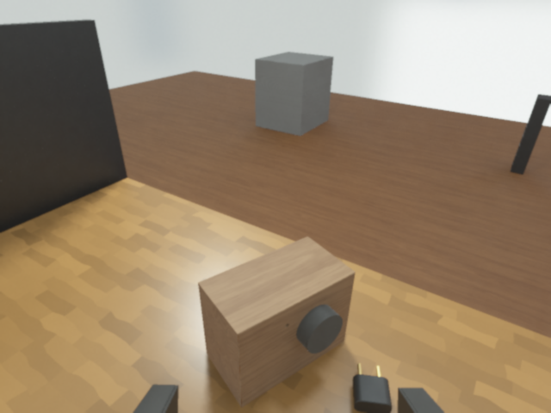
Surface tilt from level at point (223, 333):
90 deg
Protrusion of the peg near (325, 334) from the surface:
17 millimeters
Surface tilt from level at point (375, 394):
0 deg
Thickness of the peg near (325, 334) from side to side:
44 millimeters
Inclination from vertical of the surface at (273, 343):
0 deg
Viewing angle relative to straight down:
60 deg
